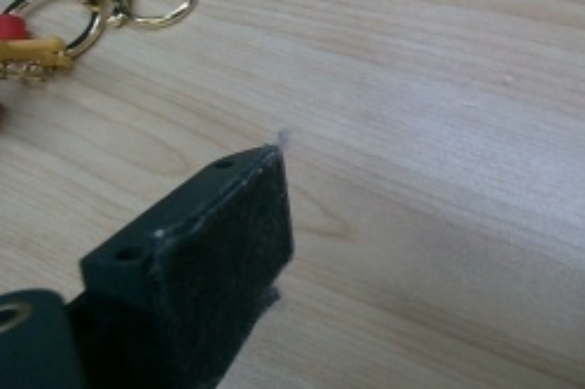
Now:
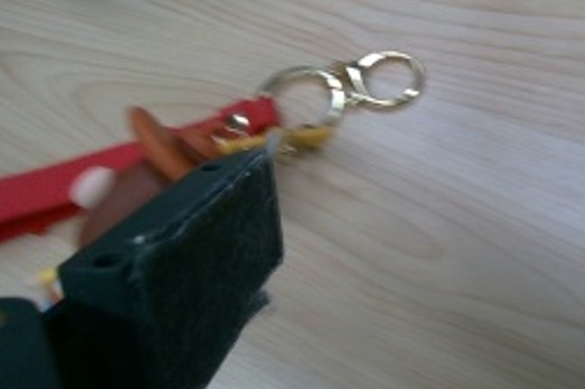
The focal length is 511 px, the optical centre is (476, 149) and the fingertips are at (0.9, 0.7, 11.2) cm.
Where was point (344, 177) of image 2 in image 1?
[95, 97]
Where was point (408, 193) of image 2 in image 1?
[163, 111]
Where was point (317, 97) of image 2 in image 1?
[76, 16]
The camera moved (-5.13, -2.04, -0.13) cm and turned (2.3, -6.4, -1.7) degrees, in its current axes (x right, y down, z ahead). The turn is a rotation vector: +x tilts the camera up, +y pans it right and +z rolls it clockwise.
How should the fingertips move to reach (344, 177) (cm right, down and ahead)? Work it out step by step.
In image 1: (95, 97)
Lens distortion: small
Without the rotation = (95, 97) rotated by (-2.3, 6.4, 1.7) degrees = (180, 111)
Shift in x = 180 - 344 = -164 px
Pixels from centre = 180 - 476 = -296 px
Depth = (focal length * move right - pixels from centre * move ahead) / shift = (511 * (-5.13) - (-296) * (-0.13)) / (-164) = (-2621.43 - 38.48) / (-164) = -2659.91 / (-164) = 16.2 cm
Right of the camera = (x - centre x) * depth / focal length = (344 - 476) * 16.2 / 511 = -4.2 cm
Down from the camera = (y - centre y) * depth / focal length = (177 - 149) * 16.2 / 511 = 0.9 cm
From the fingertips = (right, down, depth) - fingertips = (-4.2, 0.9, 16.2) - (0.9, 0.7, 11.2) = (-5.1, 0.2, 5.0) cm
Would closing now pinch that exact spot? no
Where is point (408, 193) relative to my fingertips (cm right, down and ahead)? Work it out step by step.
In image 1: (163, 111)
Lens distortion: small
Without the rotation = (163, 111) rotated by (-2.3, 6.4, 1.7) degrees = (238, 125)
Shift in x = 238 - 408 = -170 px
Pixels from centre = 238 - 476 = -238 px
Depth = (focal length * move right - pixels from centre * move ahead) / shift = (511 * (-5.13) - (-238) * (-0.13)) / (-170) = (-2621.43 - 30.94) / (-170) = -2652.37 / (-170) = 15.6 cm
Right of the camera = (x - centre x) * depth / focal length = (408 - 476) * 15.6 / 511 = -2.1 cm
Down from the camera = (y - centre y) * depth / focal length = (193 - 149) * 15.6 / 511 = 1.3 cm
From the fingertips = (right, down, depth) - fingertips = (-2.1, 1.3, 15.6) - (0.9, 0.7, 11.2) = (-3.0, 0.6, 4.4) cm
Would closing now pinch that exact spot? no
